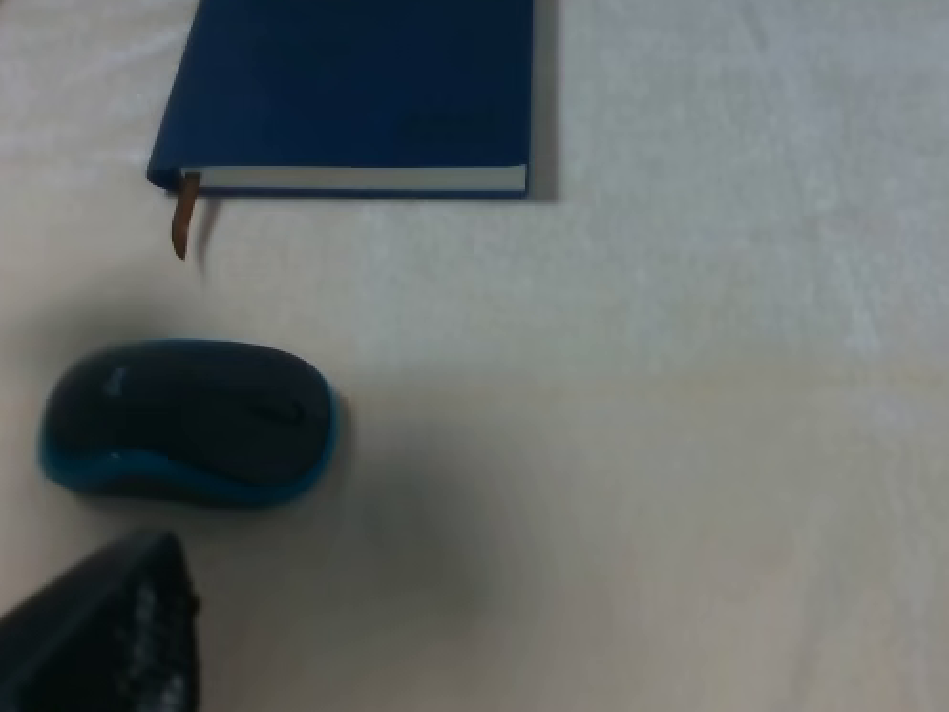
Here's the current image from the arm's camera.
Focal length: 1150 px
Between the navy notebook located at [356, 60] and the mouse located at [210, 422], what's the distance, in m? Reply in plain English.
The actual distance between the navy notebook located at [356, 60] and the mouse located at [210, 422] is close to 0.206 m.
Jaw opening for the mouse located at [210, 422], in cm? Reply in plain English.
To fit around the mouse located at [210, 422], the fingers should spread 5.4 cm.
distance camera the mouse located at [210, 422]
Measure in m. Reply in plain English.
The camera sees the mouse located at [210, 422] at a depth of 0.376 m.
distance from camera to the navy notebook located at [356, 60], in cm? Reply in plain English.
The estimated depth of the navy notebook located at [356, 60] from the camera is 51.7 cm.
